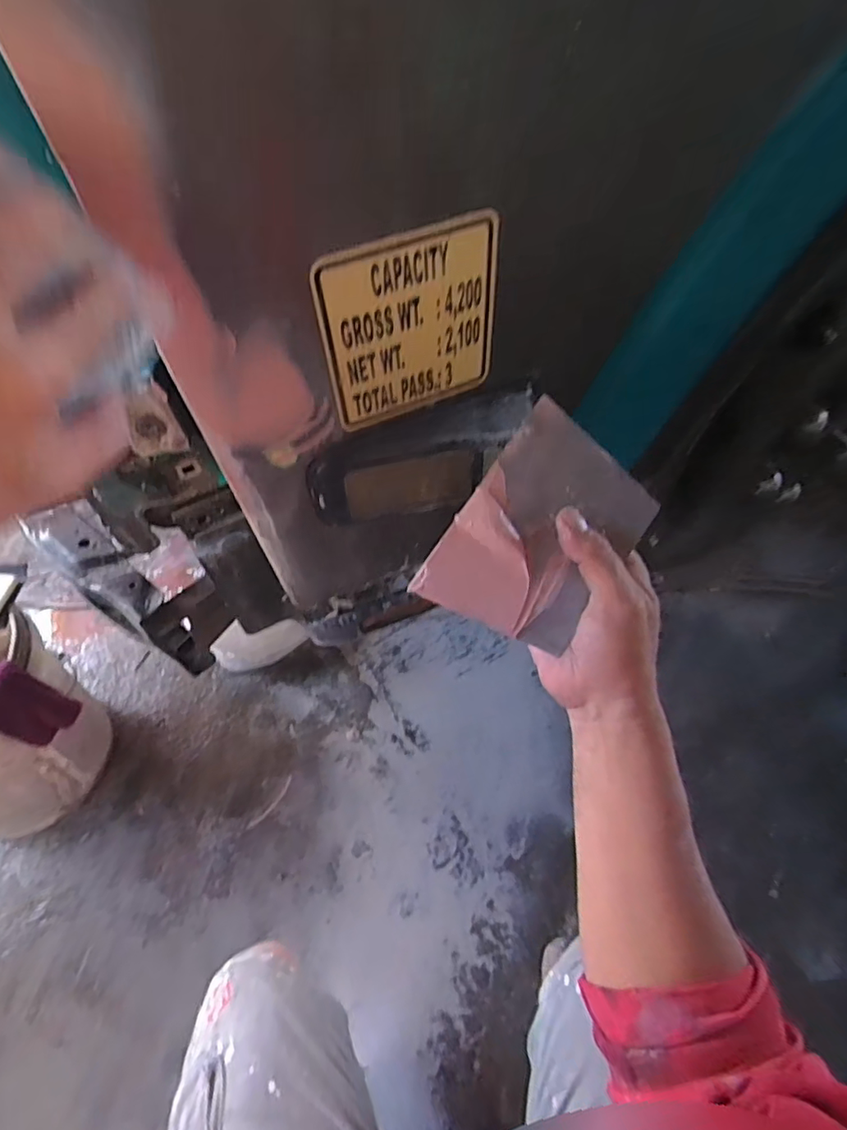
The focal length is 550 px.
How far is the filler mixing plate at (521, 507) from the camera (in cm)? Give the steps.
Endpoints: (565, 412), (433, 604)
Actual size ~ 14.2 cm
Size in pixels = sqrt((565 - 433)**2 + (604 - 412)**2) = 233 px
Depth = focal length * actual size / size in pixels = 550 * 14.2 / 233 = 33.5 cm
